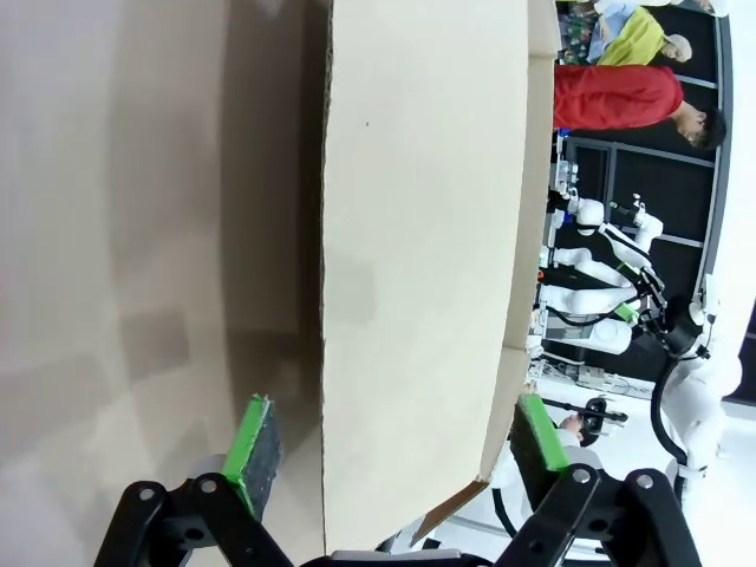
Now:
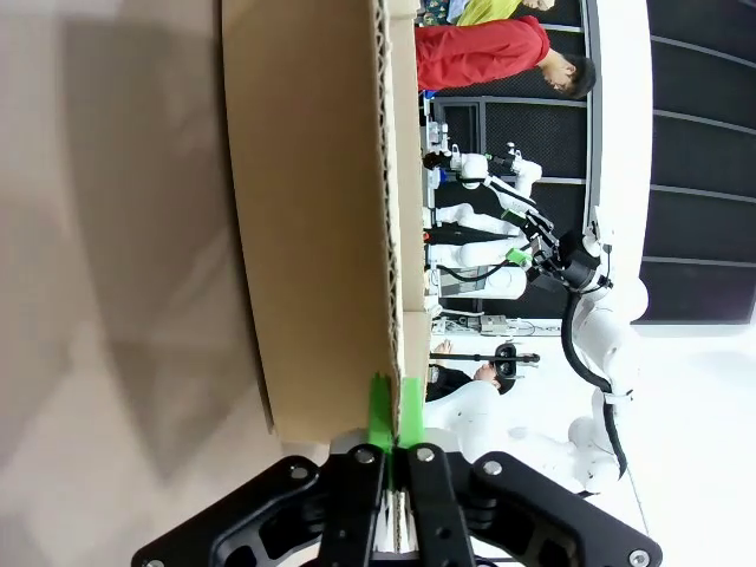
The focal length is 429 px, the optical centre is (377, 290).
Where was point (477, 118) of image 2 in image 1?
[607, 164]
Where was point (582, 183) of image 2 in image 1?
[700, 246]
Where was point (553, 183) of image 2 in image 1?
[672, 242]
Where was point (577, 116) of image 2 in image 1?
[703, 175]
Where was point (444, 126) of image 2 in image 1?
[574, 167]
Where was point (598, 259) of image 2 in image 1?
[700, 328]
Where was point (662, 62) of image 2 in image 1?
out of view
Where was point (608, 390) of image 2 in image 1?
[684, 462]
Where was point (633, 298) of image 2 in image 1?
[727, 373]
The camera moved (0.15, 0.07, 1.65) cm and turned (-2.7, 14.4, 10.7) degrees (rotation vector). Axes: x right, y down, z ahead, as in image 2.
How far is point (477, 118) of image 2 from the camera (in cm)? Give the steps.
Match in image 1: (607, 164)
Lens distortion: too large to triangulate
Estimated depth ~ 427.3 cm
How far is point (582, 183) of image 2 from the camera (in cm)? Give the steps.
Match in image 1: (700, 246)
Lens distortion: too large to triangulate
Estimated depth ~ 434.2 cm
